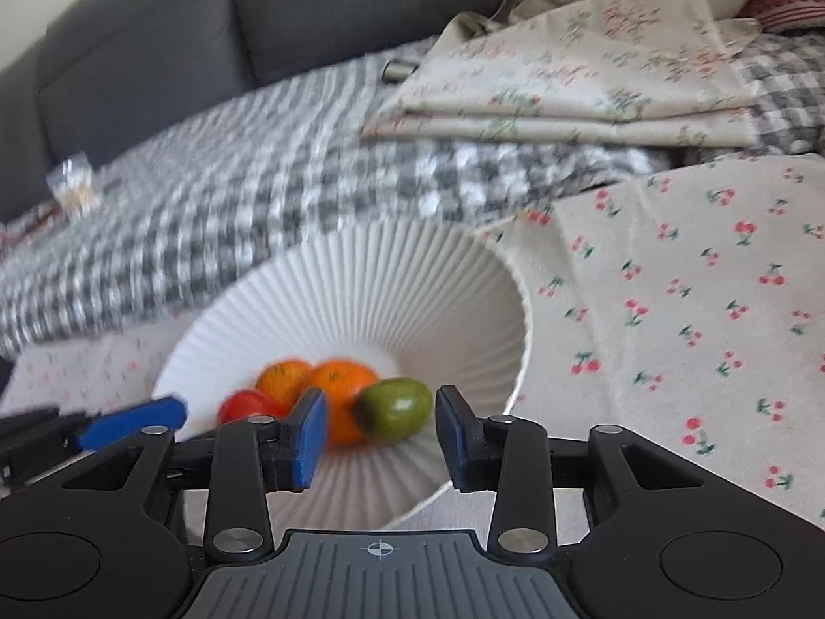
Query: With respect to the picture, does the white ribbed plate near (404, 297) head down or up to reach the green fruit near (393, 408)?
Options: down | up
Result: down
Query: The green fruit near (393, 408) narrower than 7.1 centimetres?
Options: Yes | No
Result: Yes
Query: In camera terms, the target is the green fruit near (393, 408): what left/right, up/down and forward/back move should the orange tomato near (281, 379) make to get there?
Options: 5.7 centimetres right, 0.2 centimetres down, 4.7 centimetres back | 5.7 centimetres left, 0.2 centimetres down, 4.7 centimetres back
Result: 5.7 centimetres right, 0.2 centimetres down, 4.7 centimetres back
